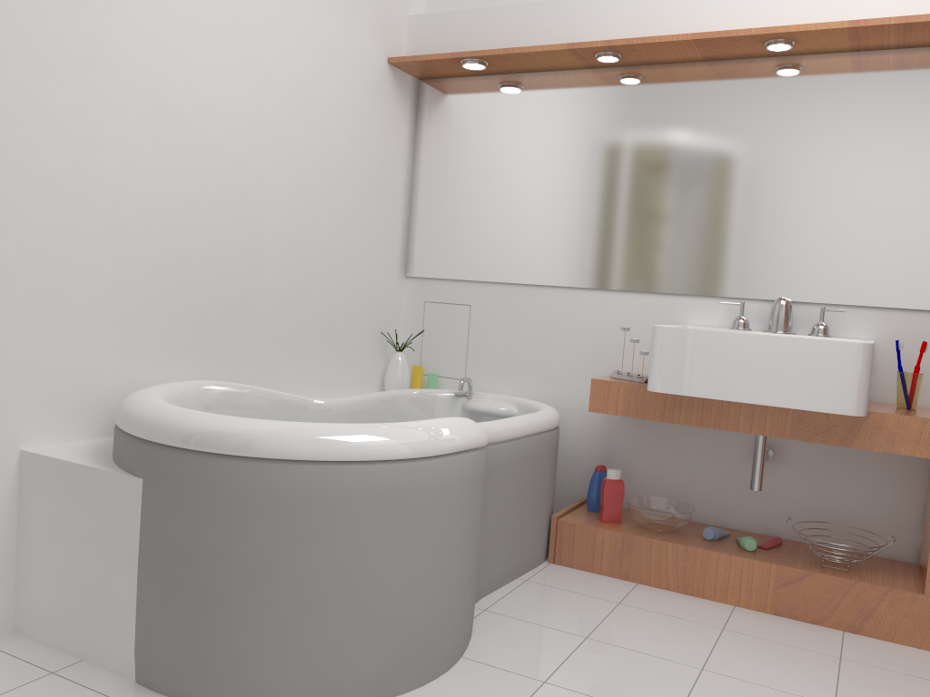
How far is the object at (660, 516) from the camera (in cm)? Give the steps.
Edge pixels: (627, 502), (693, 511)
True span ≈ 24.6 cm
Span in the image = √((693 − 627)² + (511 − 502)²) = 67 px
Focal length ≈ 810 px
Depth = focal length × true span ÷ span in the image = 810 × 24.6 ÷ 67 = 297.4 cm
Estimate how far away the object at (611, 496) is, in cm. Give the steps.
Edge pixels: (614, 468), (609, 523)
True span ≈ 20.7 cm
Span in the image = √((614 − 609)² + (523 − 468)²) = 55 px
Depth = focal length × true span ÷ span in the image = 810 × 20.7 ÷ 55 = 304.9 cm
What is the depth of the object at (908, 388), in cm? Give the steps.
Edge pixels: (910, 372), (906, 410)
True span ≈ 12.4 cm
Span in the image = √((910 − 906)² + (410 − 372)²) = 38 px
Depth = focal length × true span ÷ span in the image = 810 × 12.4 ÷ 38 = 264.3 cm
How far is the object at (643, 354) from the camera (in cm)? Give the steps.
Edge pixels: (630, 327), (619, 379)
True span ≈ 19.6 cm
Span in the image = √((630 − 619)² + (379 − 327)²) = 53 px
Depth = focal length × true span ÷ span in the image = 810 × 19.6 ÷ 53 = 299.5 cm
